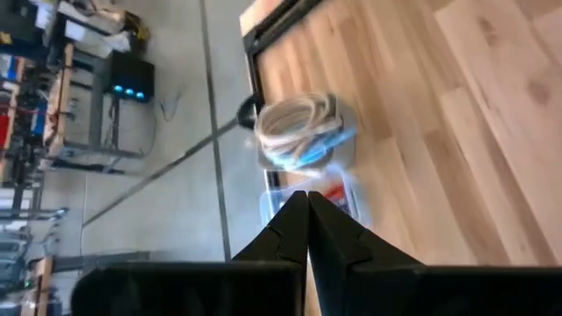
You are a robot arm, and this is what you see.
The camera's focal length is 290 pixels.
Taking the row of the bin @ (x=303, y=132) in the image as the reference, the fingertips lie below it.
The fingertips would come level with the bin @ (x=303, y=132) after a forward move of 14 inches.
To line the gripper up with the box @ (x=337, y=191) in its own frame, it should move 4 inches right and 7 inches down.
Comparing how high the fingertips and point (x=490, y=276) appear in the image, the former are higher.
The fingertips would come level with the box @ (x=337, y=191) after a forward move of 15 inches.
